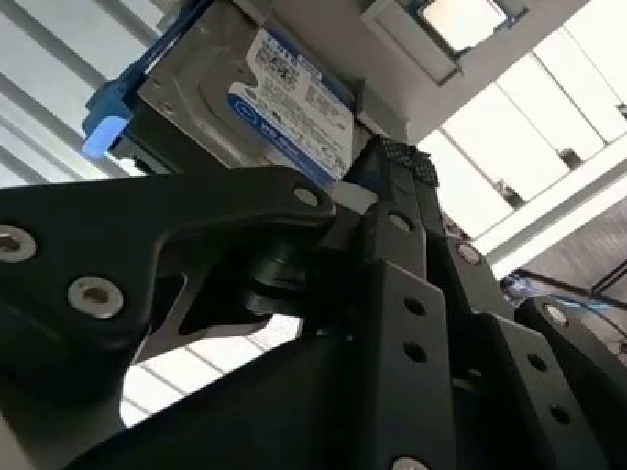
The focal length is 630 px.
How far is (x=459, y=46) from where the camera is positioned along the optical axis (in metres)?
0.30

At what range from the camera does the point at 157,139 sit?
0.18 m

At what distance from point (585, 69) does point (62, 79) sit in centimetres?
28.0

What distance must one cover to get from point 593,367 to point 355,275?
4.4 centimetres

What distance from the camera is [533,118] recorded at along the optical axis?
33.4 cm

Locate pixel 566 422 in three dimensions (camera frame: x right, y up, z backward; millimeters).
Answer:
(35, -26, -84)

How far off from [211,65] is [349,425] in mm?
172

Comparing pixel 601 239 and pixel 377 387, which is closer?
pixel 377 387

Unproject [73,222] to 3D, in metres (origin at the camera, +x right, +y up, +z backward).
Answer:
(-0.031, 0.002, -0.083)

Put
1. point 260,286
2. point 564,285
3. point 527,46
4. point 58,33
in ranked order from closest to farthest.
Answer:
point 260,286, point 527,46, point 58,33, point 564,285

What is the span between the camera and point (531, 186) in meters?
0.36

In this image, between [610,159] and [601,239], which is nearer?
[610,159]

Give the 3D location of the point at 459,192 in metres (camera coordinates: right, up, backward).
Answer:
(0.087, 0.025, -0.364)

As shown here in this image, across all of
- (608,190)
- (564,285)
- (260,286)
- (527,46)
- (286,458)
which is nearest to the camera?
(286,458)

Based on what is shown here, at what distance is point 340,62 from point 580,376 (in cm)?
23.8

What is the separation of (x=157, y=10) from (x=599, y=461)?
0.30 m

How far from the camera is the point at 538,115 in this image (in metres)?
0.33

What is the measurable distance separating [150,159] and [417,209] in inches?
3.61

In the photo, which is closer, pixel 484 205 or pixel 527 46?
pixel 527 46

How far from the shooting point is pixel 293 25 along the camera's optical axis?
30.5 centimetres

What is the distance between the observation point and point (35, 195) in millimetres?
84

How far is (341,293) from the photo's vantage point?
111 millimetres

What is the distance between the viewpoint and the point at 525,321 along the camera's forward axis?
0.379ft
